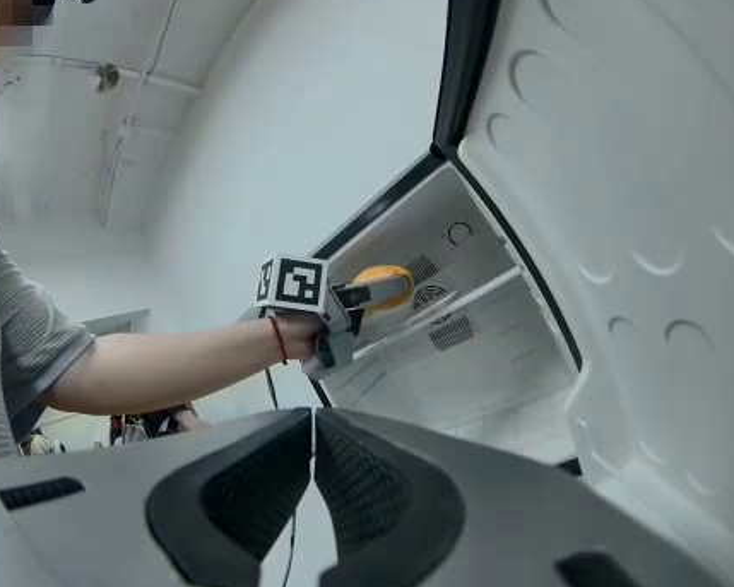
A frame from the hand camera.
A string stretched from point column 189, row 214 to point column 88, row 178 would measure 125.6 centimetres.
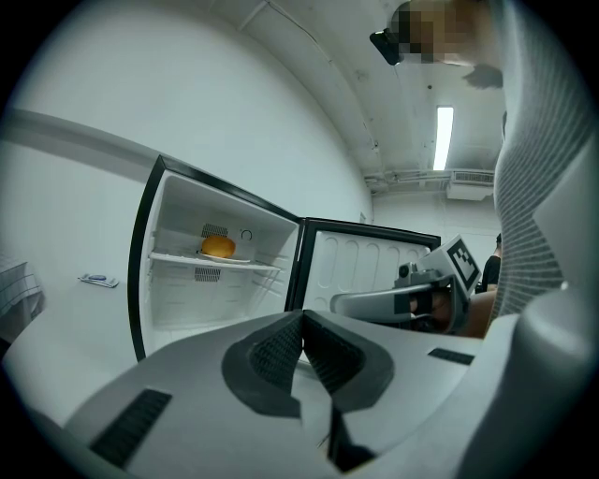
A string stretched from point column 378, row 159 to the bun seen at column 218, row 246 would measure 284.7 centimetres.
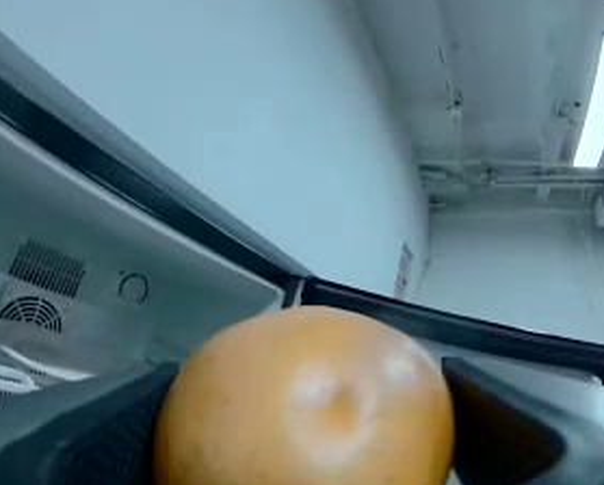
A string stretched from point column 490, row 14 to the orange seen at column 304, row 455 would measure 253.5 centimetres.
